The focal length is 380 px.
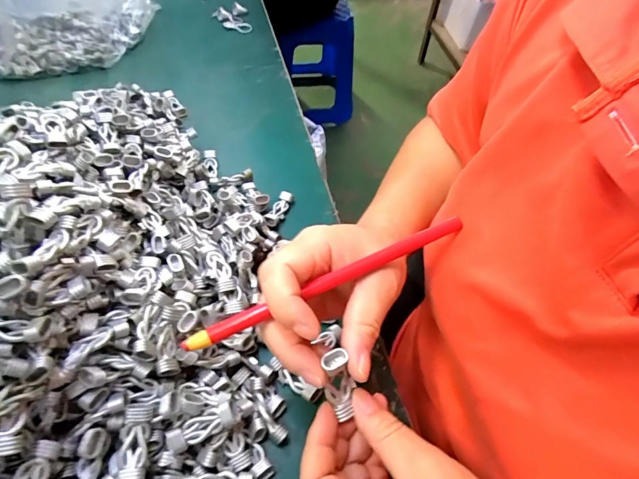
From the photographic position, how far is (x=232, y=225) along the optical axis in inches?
12.91

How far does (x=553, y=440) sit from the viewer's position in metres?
0.17

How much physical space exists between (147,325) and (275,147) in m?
0.27

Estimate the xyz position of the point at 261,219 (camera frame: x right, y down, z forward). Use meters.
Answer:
(-0.054, -0.018, 0.353)

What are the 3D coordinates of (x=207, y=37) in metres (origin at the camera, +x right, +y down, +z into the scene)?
(-0.168, -0.304, 0.580)

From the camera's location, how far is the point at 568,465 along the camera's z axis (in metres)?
0.16

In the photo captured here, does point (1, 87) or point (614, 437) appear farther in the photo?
point (1, 87)

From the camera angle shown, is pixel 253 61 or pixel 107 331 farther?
pixel 253 61

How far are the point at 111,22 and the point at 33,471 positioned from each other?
1.794 feet

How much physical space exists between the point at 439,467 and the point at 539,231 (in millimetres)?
123

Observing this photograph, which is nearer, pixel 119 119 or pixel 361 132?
pixel 119 119

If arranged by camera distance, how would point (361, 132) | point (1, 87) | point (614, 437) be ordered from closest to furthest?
1. point (614, 437)
2. point (1, 87)
3. point (361, 132)

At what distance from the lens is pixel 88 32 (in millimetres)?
554

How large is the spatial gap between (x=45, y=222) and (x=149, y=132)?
15.4 cm

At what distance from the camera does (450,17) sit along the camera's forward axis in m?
1.49

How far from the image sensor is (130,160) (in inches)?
12.92

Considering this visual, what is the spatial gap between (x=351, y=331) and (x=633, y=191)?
136 millimetres

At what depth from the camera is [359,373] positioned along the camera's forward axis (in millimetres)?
197

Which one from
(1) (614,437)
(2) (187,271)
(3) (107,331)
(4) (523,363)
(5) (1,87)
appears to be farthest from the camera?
(5) (1,87)

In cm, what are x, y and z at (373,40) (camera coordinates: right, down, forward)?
(24.8, -91.8, 177.5)

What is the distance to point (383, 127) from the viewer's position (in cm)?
162.3

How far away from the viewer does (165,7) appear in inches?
24.54

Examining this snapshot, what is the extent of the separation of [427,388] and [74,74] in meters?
0.58
